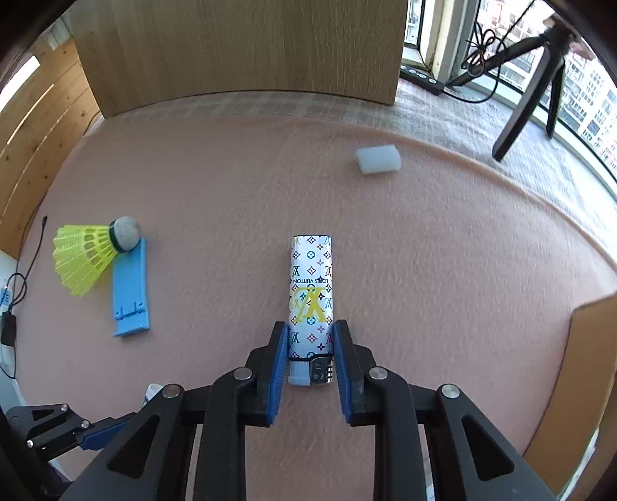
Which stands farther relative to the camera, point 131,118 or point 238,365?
point 131,118

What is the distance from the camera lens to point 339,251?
145mm

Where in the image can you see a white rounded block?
(378, 160)

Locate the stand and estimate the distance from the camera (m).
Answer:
(130, 292), 0.144 m

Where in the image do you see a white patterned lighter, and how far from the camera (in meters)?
(311,292), 0.121 meters

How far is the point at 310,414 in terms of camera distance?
0.383ft

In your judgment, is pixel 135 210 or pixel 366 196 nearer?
pixel 366 196

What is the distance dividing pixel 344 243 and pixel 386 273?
32 millimetres

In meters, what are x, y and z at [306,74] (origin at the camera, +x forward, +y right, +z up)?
(0.191, -0.003, 0.204)

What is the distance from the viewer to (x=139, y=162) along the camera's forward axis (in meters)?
0.200

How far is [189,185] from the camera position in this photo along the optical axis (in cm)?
17.5

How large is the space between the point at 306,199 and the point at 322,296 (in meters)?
0.072

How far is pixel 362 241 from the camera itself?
0.145 m

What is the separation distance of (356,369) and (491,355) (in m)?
0.108

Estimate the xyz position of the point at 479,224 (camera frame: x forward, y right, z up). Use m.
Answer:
(0.142, 0.125, 0.032)

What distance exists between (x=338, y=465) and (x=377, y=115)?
10.85 inches

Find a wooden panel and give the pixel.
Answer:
[239,50]

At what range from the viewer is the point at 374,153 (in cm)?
15.5

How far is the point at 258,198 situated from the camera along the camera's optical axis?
0.534 ft

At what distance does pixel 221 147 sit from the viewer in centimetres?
18.6

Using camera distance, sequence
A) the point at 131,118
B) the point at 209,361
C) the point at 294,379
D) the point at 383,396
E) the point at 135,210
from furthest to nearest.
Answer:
the point at 131,118, the point at 135,210, the point at 209,361, the point at 294,379, the point at 383,396

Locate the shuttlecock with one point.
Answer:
(89, 254)
